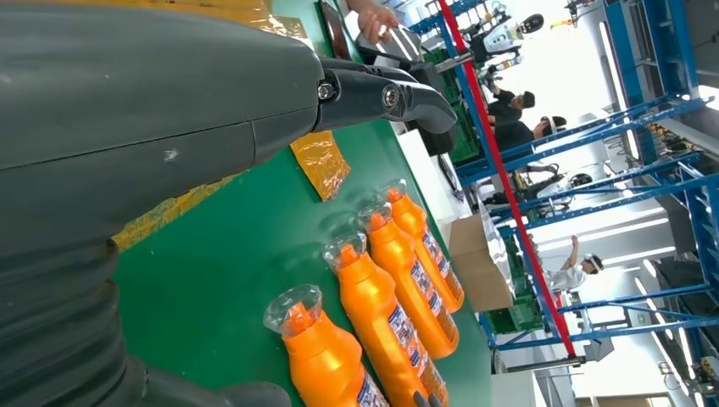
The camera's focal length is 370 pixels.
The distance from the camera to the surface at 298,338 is 0.38 metres.
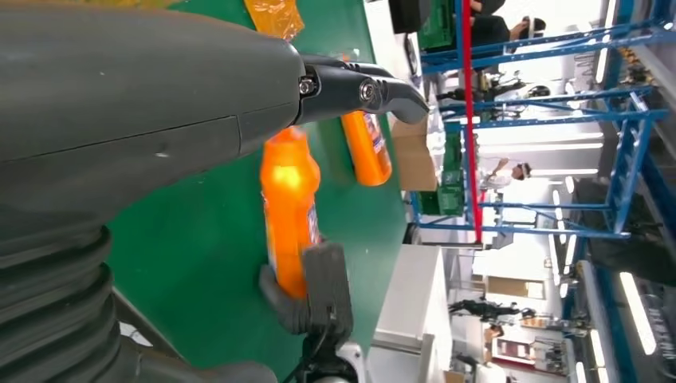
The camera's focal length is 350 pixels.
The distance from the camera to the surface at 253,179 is 0.50 metres.
